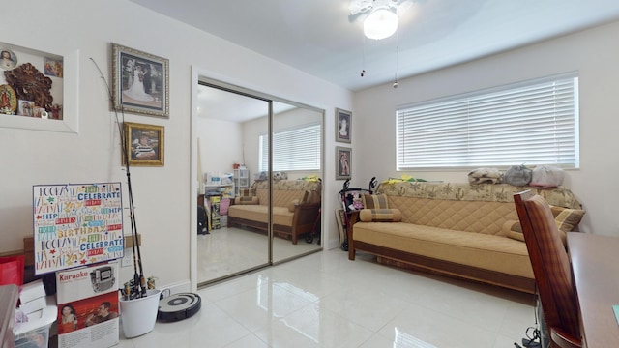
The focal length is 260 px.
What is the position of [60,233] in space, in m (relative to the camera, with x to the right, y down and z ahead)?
(-1.58, 0.38, 1.63)

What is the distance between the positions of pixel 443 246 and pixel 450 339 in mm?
1088

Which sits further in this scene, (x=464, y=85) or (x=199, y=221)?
(x=464, y=85)

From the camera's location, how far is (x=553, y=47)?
281 centimetres

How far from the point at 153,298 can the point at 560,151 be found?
4180 mm

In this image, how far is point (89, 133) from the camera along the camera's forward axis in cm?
198

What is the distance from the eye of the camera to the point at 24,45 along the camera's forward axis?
68.2 inches

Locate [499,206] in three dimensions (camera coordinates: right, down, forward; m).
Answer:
(2.20, 0.38, 2.97)

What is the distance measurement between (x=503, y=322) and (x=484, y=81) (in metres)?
2.74

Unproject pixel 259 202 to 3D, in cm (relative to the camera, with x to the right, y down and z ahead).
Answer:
(-69, 40, 356)

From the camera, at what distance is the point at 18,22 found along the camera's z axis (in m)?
1.72

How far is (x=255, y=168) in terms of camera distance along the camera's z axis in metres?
3.53

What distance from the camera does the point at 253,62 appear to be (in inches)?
121

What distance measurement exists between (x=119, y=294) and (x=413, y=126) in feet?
13.2

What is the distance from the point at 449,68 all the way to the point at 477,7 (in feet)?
4.52

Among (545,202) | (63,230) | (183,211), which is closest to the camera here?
(545,202)

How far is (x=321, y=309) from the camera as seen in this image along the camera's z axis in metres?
2.24

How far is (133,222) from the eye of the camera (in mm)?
2064

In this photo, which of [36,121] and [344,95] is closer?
[36,121]

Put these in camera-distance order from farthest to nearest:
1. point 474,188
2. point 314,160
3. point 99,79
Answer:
point 314,160
point 474,188
point 99,79

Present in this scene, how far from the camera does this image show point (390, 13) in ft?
6.44

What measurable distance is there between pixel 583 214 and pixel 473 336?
69.2 inches

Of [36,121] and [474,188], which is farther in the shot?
[474,188]
